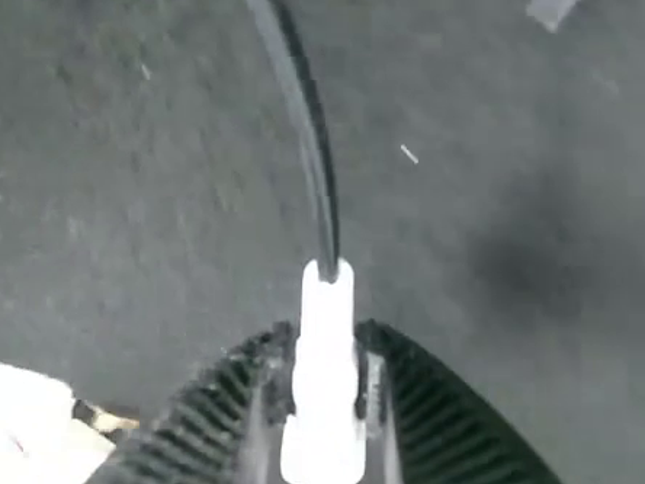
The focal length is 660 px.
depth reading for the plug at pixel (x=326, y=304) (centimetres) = 12.7
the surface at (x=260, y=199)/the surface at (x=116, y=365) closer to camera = surface at (x=260, y=199)
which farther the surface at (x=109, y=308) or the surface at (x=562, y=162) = surface at (x=109, y=308)
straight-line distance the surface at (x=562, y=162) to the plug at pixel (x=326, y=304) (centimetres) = 5.8
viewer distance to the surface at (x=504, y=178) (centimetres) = 14.1
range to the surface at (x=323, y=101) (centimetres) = 14.1
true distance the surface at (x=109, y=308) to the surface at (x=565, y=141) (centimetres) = 13.5
